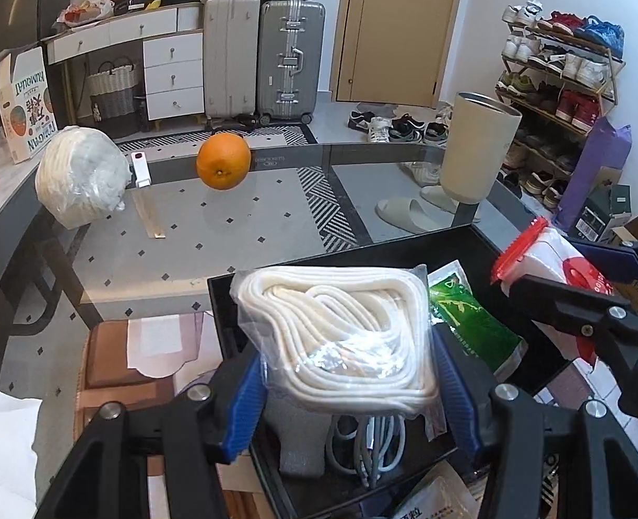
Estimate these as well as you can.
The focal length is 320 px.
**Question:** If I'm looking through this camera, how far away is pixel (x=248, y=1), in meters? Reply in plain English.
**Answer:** Pixel (x=248, y=1) sits 1.224 m from the camera.

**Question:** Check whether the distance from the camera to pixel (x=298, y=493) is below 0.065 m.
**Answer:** No.

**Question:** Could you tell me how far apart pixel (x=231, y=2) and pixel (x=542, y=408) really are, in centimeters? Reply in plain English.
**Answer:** Going straight from pixel (x=231, y=2) to pixel (x=542, y=408) covers 183.4 cm.

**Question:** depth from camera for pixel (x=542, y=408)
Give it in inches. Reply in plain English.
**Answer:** The camera sees pixel (x=542, y=408) at a depth of 2.5 in.

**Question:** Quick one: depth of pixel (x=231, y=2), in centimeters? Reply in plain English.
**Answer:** Looking through the camera, pixel (x=231, y=2) is about 120.2 cm away.

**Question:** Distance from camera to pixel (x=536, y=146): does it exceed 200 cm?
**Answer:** No.

